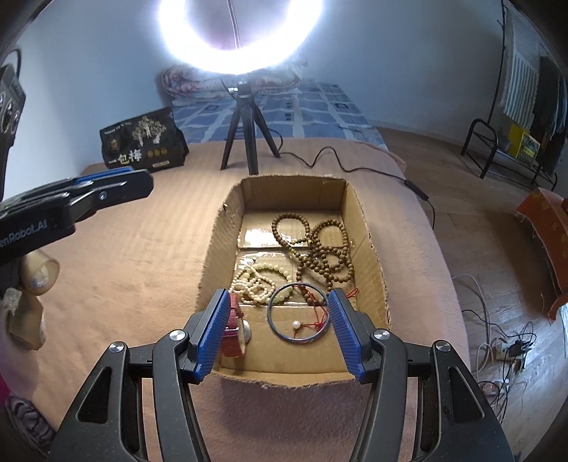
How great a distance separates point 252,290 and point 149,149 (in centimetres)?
43.0

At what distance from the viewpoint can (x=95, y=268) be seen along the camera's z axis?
28.8 cm

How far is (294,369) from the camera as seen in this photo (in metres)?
0.196

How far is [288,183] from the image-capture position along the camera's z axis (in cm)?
31.7

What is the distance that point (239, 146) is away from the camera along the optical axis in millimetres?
515

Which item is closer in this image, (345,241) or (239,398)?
(239,398)

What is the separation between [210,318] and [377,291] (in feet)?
0.564

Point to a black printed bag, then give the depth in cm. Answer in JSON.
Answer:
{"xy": [141, 145], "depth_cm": 42.6}

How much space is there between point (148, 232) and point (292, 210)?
0.256m

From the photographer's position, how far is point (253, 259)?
28.9 cm

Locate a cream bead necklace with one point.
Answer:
(256,280)

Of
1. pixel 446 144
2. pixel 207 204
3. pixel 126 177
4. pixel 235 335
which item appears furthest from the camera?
pixel 446 144

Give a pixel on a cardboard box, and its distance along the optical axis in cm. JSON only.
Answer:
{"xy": [369, 248], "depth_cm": 23.0}

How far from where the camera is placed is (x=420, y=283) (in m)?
0.260

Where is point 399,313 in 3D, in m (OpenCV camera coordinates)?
(0.151, 0.097, 0.234)

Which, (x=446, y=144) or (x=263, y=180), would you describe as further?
(x=446, y=144)

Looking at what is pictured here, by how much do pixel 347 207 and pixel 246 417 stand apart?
300mm

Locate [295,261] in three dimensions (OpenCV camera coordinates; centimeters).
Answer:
(2.2, 3.3, 28.5)

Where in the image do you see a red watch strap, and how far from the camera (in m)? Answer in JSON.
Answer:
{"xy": [234, 326], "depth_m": 0.175}

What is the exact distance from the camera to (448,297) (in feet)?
0.795

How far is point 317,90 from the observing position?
3.372 feet

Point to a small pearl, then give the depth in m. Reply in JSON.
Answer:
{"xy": [295, 323], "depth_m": 0.224}

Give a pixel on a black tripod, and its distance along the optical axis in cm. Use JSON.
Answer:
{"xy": [249, 140], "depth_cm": 35.9}
